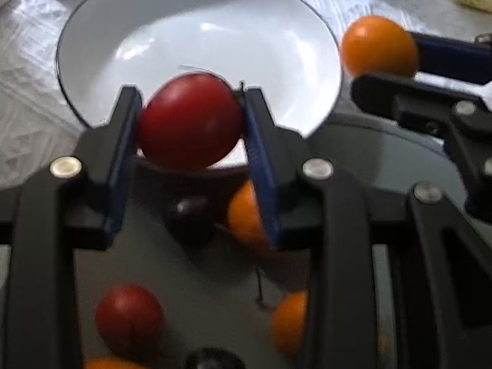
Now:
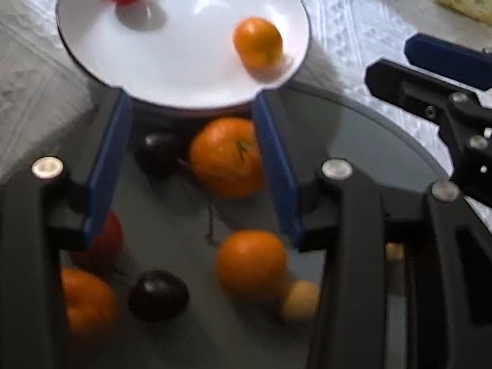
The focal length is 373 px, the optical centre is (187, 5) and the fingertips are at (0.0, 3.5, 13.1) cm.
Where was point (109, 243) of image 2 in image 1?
[149, 324]
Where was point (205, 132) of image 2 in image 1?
[242, 191]
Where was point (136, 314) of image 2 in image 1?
out of view
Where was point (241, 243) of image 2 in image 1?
[297, 304]
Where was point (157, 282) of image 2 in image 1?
[209, 362]
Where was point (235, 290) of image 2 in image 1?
[292, 351]
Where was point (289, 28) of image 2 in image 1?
[317, 55]
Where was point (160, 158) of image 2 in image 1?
[194, 223]
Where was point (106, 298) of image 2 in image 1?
out of view
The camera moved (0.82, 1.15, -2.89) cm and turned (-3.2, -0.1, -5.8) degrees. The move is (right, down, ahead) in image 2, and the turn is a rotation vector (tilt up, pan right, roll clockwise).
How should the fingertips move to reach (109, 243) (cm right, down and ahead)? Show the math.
In image 1: (149, 324)
Lens distortion: too large to triangulate
Estimated depth ≈ 13.9 cm
Right of the camera ≈ -3.5 cm
Down from the camera ≈ 10.6 cm
From the fingertips = (right, down, depth) − fingertips = (-3.5, 10.6, 13.9) − (0.0, 3.5, 13.1) = (-3.5, 7.1, 0.8) cm
Is that point where the fingertips would close? no
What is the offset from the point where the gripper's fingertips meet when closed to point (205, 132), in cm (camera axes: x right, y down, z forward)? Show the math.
In image 1: (242, 191)
Lens distortion: too large to triangulate
Estimated depth ≈ 18.4 cm
Right of the camera ≈ 0.9 cm
Down from the camera ≈ 6.5 cm
From the fingertips = (right, down, depth) − fingertips = (0.9, 6.5, 18.4) − (0.0, 3.5, 13.1) = (0.9, 3.0, 5.3) cm
Is that point where the fingertips would close? no
